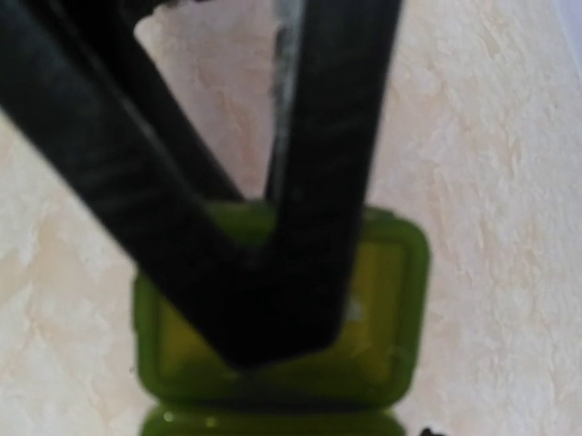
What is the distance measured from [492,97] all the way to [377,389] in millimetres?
391

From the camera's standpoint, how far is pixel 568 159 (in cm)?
43.8

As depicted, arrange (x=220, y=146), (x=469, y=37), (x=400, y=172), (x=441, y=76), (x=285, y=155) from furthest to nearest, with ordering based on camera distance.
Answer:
(x=469, y=37) > (x=441, y=76) > (x=400, y=172) > (x=220, y=146) > (x=285, y=155)

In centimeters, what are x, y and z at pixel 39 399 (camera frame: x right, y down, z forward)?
(-10.6, 7.8, 17.8)

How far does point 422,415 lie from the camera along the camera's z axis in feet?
0.893

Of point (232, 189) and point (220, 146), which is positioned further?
point (220, 146)

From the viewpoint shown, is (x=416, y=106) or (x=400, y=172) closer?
(x=400, y=172)

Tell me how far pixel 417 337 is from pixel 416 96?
30.3 cm

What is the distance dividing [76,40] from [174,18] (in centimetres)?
22.8

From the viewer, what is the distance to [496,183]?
0.361 m

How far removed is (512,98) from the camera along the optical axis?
0.407m

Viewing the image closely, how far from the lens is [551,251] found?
382 mm

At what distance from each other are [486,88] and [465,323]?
8.38 inches

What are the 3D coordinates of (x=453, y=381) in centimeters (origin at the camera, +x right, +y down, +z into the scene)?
(11.1, 10.9, 29.1)

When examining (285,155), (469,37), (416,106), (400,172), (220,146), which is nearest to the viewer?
(285,155)

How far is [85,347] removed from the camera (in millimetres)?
192

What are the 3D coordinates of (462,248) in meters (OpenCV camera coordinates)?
(0.127, 0.022, 0.322)

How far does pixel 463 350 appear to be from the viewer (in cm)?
30.1

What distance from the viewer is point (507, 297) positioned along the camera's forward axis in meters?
0.337

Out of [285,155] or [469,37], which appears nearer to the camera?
[285,155]

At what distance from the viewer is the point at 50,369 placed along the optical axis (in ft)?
0.600

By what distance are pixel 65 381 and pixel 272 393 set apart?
6.32 inches
